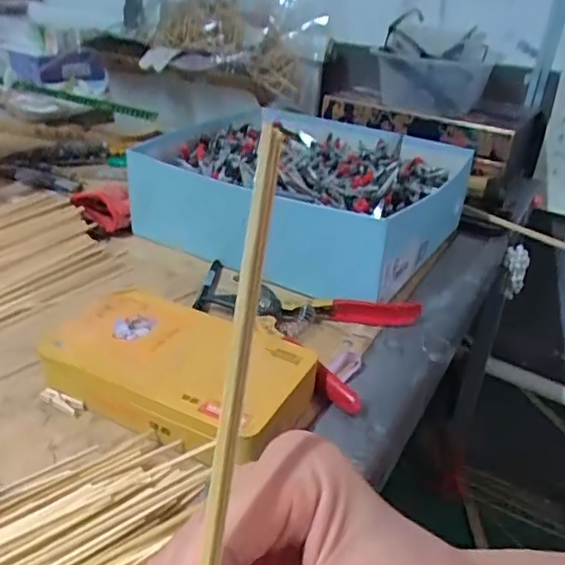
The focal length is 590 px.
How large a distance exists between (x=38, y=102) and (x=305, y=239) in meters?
0.639

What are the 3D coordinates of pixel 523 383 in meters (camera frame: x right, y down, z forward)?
(0.440, 0.185, 1.075)

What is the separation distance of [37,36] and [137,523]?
3.594ft

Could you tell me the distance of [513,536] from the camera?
1210 mm

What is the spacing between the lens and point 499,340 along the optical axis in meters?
1.065

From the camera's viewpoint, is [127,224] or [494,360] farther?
[494,360]

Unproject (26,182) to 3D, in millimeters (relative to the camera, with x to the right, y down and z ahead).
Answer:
(-334, -131, 772)

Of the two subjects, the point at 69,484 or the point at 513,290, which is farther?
the point at 513,290

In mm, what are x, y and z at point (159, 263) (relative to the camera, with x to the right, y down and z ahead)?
(-128, -19, 615)

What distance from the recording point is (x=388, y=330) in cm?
52.9

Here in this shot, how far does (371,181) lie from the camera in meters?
0.585

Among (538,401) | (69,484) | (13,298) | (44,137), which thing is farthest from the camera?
(538,401)

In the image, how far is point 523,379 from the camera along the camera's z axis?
3.539 ft

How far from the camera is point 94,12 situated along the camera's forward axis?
1.207m

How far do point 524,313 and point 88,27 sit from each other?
1022 mm

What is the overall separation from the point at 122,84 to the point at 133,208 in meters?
0.454

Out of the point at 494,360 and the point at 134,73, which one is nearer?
the point at 134,73

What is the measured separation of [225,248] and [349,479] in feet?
1.506

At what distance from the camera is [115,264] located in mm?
599

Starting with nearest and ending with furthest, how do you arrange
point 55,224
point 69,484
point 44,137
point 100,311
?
point 69,484 < point 100,311 < point 55,224 < point 44,137

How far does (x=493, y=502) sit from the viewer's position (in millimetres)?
1195

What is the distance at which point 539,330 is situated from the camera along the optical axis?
41.46 inches

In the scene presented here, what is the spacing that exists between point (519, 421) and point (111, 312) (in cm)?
89.5
